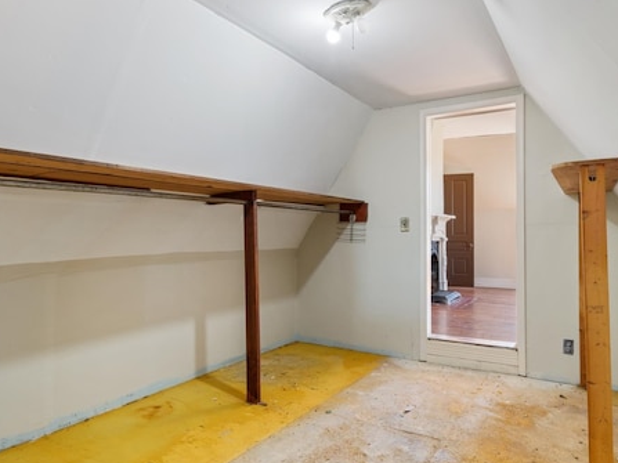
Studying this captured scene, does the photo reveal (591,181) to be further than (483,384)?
No

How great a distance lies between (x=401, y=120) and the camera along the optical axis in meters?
3.88

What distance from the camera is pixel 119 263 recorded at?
2.95 metres

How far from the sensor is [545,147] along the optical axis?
3.25m

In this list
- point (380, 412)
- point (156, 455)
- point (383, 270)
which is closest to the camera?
point (156, 455)

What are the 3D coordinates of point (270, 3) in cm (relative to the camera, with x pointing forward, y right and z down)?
(223, -19, -114)

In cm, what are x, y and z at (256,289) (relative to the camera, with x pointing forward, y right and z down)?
(296, -35, 40)

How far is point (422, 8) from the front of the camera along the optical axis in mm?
2257

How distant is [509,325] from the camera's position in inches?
179

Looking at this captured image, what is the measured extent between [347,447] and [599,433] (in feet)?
3.88

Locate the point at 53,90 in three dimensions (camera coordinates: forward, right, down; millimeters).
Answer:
(1967, -1108, -610)

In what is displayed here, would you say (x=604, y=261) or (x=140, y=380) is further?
(x=140, y=380)

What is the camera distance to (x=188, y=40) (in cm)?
227

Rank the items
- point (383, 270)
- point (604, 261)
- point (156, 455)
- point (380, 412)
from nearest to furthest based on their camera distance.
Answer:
point (604, 261) → point (156, 455) → point (380, 412) → point (383, 270)

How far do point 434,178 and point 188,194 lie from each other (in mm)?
3430

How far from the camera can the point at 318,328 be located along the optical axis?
14.5 ft

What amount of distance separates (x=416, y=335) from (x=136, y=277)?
7.68 ft

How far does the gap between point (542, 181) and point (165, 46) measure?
2.76 m

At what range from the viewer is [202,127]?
267 cm

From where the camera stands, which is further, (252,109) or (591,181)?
(252,109)

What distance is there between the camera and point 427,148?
3792mm

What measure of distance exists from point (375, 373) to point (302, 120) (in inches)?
81.8

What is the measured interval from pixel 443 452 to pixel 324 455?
616 millimetres
